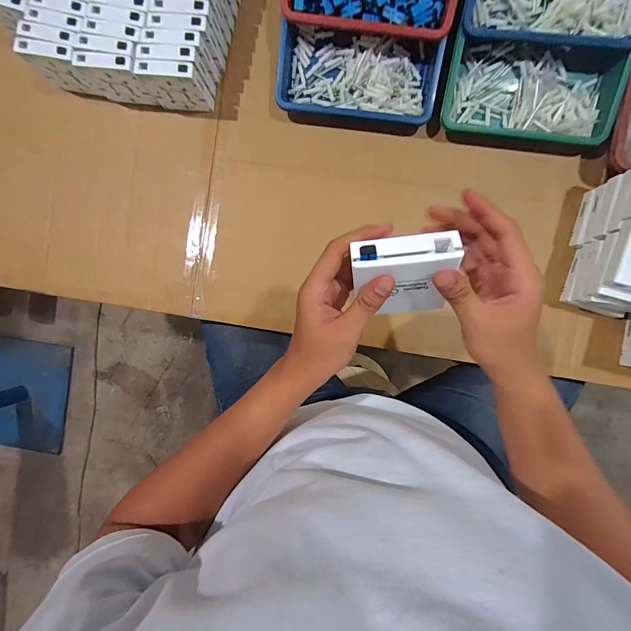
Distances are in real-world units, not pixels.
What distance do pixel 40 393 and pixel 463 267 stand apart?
5.411ft

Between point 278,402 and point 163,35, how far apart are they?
0.529 metres

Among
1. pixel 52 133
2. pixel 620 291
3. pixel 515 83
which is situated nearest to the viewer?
pixel 620 291

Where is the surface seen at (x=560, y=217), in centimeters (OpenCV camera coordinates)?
(38.0, -15.1, 51.3)

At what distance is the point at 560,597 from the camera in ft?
0.634

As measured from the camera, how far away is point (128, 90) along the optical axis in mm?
524

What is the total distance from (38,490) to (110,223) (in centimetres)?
152.0

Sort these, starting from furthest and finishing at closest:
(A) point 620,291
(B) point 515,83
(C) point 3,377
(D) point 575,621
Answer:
1. (C) point 3,377
2. (B) point 515,83
3. (A) point 620,291
4. (D) point 575,621

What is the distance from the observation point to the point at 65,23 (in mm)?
472

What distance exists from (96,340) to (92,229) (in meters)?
0.937

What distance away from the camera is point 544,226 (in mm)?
516

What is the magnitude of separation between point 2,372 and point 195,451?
1.494 meters

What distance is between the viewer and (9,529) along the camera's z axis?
138.0 cm

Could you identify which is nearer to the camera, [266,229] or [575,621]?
[575,621]

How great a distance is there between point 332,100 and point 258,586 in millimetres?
595

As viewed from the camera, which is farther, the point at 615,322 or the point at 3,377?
the point at 3,377

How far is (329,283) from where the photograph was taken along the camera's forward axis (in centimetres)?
28.7

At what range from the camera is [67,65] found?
49.0 cm

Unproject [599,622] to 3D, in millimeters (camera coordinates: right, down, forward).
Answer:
(156, 169, 182)

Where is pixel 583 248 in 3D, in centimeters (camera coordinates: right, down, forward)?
(39.8, -10.0, 49.3)

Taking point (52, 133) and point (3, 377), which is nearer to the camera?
point (52, 133)

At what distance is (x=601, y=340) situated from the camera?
20.36 inches

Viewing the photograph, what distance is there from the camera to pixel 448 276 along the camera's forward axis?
0.256 meters
